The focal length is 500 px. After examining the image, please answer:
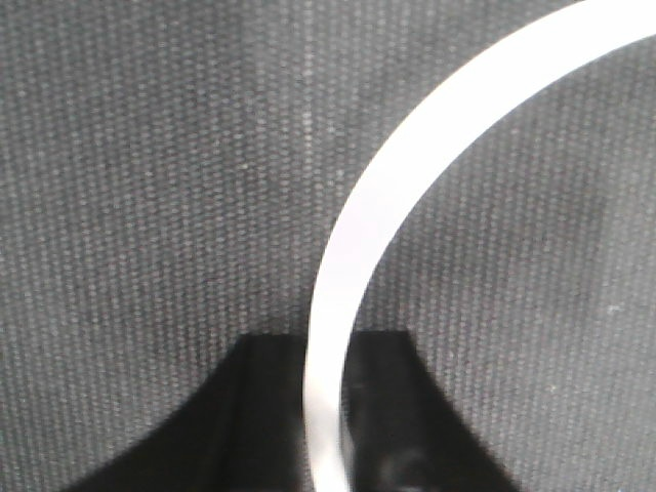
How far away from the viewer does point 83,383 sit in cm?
11.7

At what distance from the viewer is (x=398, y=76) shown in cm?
9.6

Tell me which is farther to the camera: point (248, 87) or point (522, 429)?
point (522, 429)

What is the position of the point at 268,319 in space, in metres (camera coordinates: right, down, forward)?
(-0.011, 0.022, 0.113)

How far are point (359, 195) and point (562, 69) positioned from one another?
4.0cm

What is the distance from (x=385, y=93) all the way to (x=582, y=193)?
0.045m

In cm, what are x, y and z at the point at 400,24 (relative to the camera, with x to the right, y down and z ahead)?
(1.6, -3.7, 9.5)

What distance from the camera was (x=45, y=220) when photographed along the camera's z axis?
10.8 centimetres

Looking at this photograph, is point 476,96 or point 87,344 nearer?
point 476,96

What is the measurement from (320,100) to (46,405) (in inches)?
3.74

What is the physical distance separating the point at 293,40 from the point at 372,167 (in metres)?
0.028

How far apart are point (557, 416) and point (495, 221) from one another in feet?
0.164

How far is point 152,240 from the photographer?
0.353ft

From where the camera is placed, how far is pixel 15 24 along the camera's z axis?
9.7cm

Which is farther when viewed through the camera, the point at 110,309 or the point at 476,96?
the point at 110,309

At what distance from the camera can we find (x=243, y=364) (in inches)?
3.66

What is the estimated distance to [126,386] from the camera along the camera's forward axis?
0.118m

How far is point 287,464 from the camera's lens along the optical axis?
0.073 m

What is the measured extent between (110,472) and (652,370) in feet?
0.376

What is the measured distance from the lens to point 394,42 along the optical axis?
0.311 feet

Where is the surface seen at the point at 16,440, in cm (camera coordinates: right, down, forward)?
(-7.3, 5.3, 12.4)
